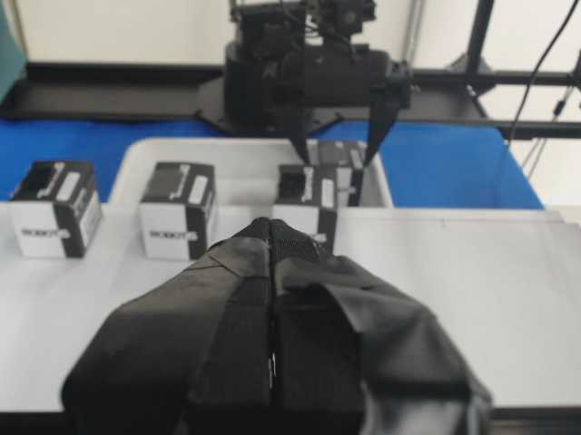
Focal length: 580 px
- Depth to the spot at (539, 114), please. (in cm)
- Approx. 185 cm.
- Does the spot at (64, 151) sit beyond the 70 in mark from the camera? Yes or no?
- No.
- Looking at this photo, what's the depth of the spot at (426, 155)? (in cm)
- Approx. 76 cm.
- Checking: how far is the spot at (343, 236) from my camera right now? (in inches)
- Approx. 19 in.
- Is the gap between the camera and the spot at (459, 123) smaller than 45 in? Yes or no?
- Yes.
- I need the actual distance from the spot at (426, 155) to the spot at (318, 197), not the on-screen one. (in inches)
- Approx. 14 in.
